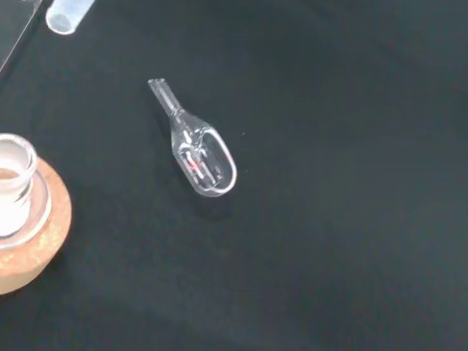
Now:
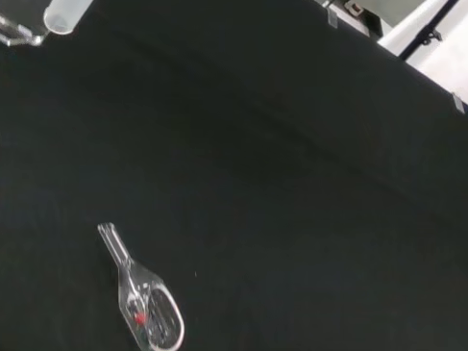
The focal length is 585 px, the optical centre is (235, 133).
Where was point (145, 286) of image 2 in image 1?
[197, 131]
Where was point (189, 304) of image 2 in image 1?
[238, 157]
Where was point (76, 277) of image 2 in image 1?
[130, 123]
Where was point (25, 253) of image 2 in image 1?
[80, 98]
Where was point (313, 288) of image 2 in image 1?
[357, 154]
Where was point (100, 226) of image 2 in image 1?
[150, 80]
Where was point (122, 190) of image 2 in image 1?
[168, 53]
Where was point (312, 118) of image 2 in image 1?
[351, 4]
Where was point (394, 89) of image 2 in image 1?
out of view
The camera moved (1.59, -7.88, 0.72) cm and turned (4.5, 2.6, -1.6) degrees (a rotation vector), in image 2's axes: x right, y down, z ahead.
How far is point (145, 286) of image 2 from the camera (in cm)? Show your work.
Same point in image 1: (197, 131)
Lens distortion: small
With the camera's turn undone = (197, 131) rotated by (-4.5, -2.6, 1.6) degrees = (170, 176)
Disparity in y = 176 − 286 = -110 px
Pixels from centre = 176 − 133 = 43 px
Depth = (focal length × move down − pixels from centre × move ahead) / disparity = (585 × (-7.88) − 43 × 0.72) / (-110) = (-4609.8 − 30.96) / (-110) = -4640.76 / (-110) = 42.2 cm
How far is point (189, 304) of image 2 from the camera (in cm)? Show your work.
Same point in image 1: (238, 157)
Lens distortion: small
With the camera's turn undone = (238, 157) rotated by (-4.5, -2.6, 1.6) degrees = (210, 203)
Disparity in y = 203 − 304 = -101 px
Pixels from centre = 203 − 133 = 70 px
Depth = (focal length × move down − pixels from centre × move ahead) / disparity = (585 × (-7.88) − 70 × 0.72) / (-101) = (-4609.8 − 50.4) / (-101) = -4660.2 / (-101) = 46.1 cm
